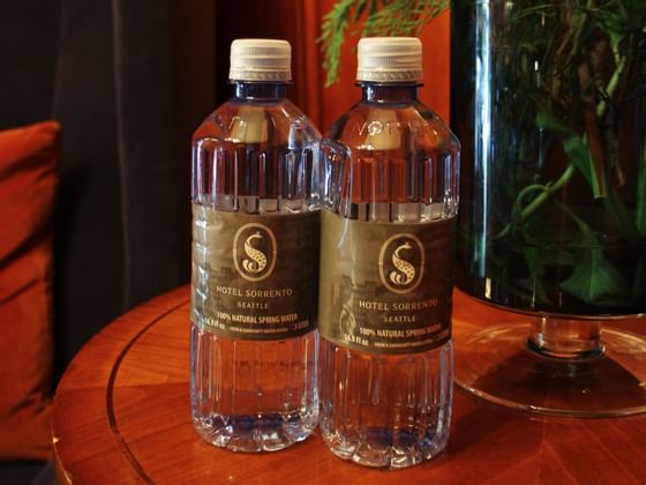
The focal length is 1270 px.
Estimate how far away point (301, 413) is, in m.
0.661
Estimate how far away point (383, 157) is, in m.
0.631
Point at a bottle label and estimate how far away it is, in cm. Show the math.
Location: (385, 284)
Edges: (321, 256), (450, 312)
Size in the image = sqrt((450 - 321)^2 + (312 - 256)^2) = 141 px
Real size ≈ 6.7 cm
Distance from the camera = focal length * real size / size in the image = 1270 * 6.7 / 141 = 60.3 cm
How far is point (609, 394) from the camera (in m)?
0.701
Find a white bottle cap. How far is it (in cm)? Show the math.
Location: (389, 59)
Edges: (358, 59), (421, 59)
Size in the image = 421 - 358 = 63 px
Real size ≈ 2.9 cm
Distance from the camera = focal length * real size / size in the image = 1270 * 2.9 / 63 = 58.5 cm
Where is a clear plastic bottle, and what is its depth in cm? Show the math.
Location: (388, 266)
Edges: (384, 463), (395, 37)
Size in the image = sqrt((395 - 384)^2 + (463 - 37)^2) = 426 px
Real size ≈ 21.2 cm
Distance from the camera = focal length * real size / size in the image = 1270 * 21.2 / 426 = 63.2 cm
